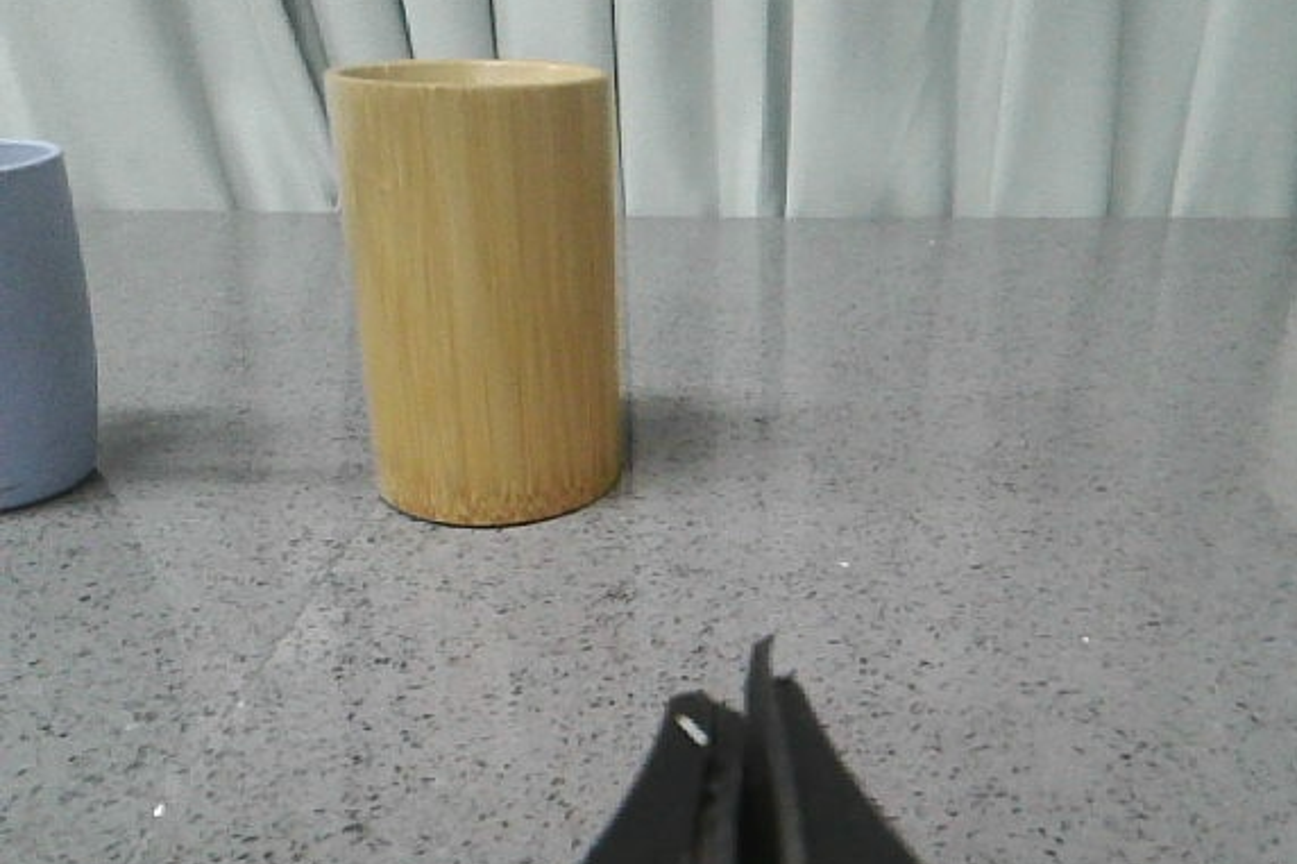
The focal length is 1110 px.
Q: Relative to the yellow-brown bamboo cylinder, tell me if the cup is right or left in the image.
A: Left.
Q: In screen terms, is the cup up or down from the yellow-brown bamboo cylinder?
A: Down.
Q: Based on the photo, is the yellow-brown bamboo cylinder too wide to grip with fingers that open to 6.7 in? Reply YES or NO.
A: NO.
